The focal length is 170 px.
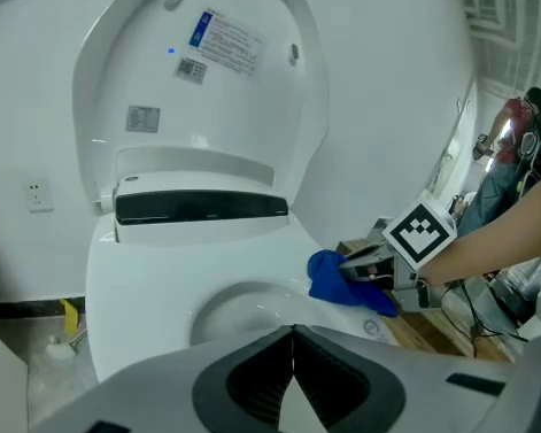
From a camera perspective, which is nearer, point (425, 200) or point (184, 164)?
point (425, 200)

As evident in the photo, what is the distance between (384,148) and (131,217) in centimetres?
105.4

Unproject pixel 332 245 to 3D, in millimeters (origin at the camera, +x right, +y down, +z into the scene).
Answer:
(386, 176, 1027)

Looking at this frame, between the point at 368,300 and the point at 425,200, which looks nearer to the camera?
the point at 425,200

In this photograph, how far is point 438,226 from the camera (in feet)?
0.465

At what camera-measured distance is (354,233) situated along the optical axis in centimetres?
109.9

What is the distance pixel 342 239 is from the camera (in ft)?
3.456

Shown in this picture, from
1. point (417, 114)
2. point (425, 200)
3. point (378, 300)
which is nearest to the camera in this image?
point (425, 200)

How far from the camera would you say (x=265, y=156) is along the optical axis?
388 millimetres

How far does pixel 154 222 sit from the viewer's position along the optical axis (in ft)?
0.709

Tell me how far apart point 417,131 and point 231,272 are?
1.381 metres

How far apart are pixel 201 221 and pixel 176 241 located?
46mm

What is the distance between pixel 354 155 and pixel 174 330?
84.8 centimetres

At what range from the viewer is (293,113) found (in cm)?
38.3

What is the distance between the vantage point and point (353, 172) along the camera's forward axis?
779 mm

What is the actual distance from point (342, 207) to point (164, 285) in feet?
2.847

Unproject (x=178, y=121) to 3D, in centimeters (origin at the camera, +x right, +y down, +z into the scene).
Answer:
(-15.5, -16.1, 26.6)

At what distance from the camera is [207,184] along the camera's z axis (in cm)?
29.8

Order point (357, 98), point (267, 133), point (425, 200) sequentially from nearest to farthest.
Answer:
point (425, 200) < point (267, 133) < point (357, 98)

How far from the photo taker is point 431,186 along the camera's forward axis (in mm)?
1508

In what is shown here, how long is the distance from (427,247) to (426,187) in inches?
81.32

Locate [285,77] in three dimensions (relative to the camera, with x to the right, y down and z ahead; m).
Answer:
(0.025, -0.316, 0.346)

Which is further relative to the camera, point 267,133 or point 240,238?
point 267,133
